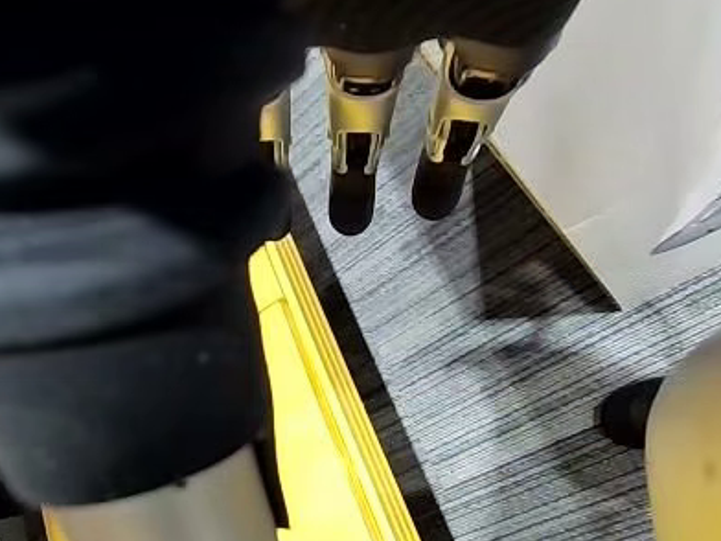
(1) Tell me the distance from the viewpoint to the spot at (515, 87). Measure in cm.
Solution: 13.8 centimetres
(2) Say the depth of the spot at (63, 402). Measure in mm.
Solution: 59 millimetres
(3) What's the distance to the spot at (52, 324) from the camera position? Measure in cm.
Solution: 5.5 centimetres
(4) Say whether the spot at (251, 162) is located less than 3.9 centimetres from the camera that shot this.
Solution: no
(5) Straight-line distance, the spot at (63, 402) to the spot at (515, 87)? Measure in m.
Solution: 0.120 metres
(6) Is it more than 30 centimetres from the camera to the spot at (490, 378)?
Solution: yes
